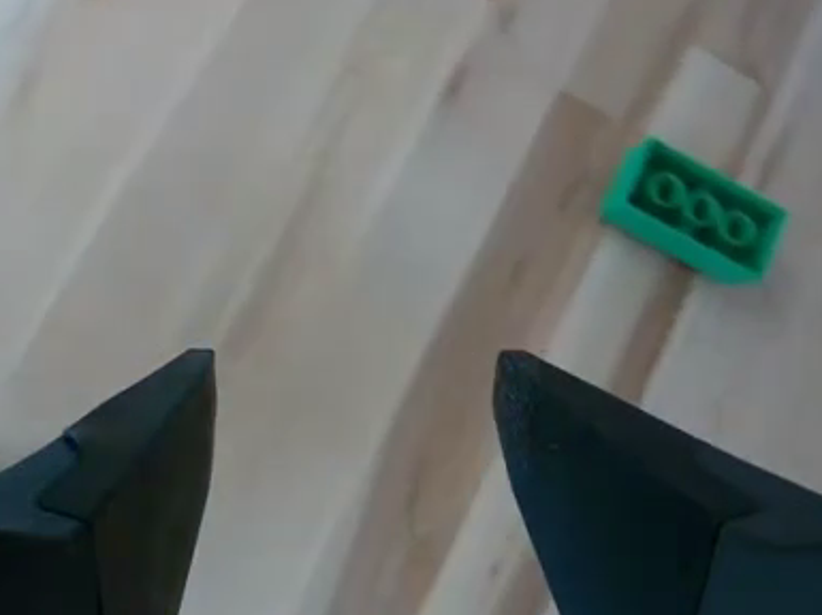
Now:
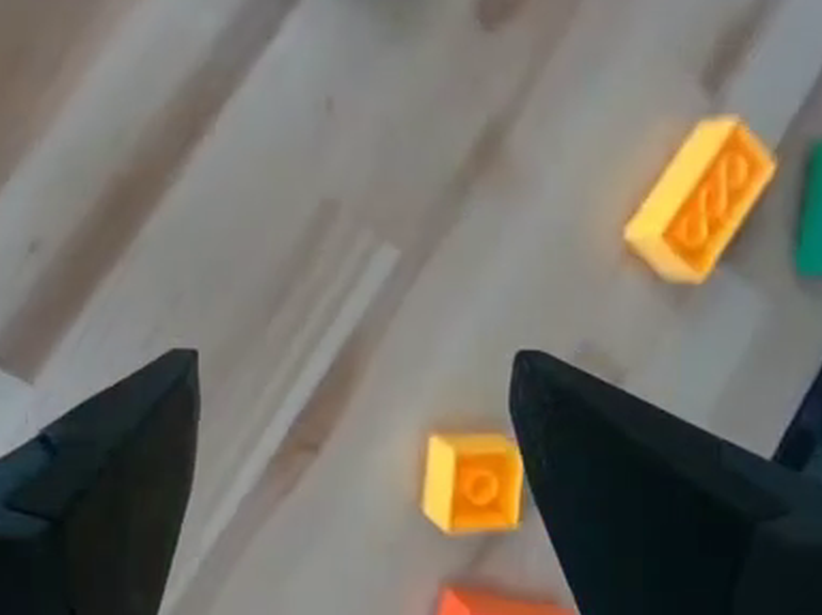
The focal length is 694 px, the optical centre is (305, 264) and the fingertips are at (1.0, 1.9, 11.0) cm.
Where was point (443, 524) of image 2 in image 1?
out of view
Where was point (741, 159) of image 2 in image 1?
out of view
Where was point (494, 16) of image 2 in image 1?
out of view
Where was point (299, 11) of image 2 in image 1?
[681, 324]
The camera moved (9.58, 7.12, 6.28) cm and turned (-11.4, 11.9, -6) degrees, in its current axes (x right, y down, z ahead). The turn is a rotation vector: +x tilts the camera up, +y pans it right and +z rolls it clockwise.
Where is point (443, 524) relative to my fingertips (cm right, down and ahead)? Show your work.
In image 1: out of view, so can't triangulate
Depth by eye ≈ 26.4 cm
Right of the camera = (x - centre x) · depth / focal length = (443 - 305) · 26.4 / 694 = 5.2 cm
Down from the camera = (y - centre y) · depth / focal length = (524 - 264) · 26.4 / 694 = 9.9 cm
Offset = (right, down, depth) - fingertips = (5.2, 9.9, 26.4) - (1.0, 1.9, 11.0) = (4.2, 8.0, 15.4) cm
Between the fingers? no
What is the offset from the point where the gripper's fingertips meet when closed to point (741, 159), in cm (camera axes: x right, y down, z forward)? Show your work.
In image 1: out of view, so can't triangulate
Depth by eye ≈ 28.8 cm
Right of the camera ≈ 18.3 cm
Down from the camera ≈ -4.4 cm
Offset = (right, down, depth) - fingertips = (18.3, -4.4, 28.8) - (1.0, 1.9, 11.0) = (17.3, -6.3, 17.8) cm
Between the fingers? no
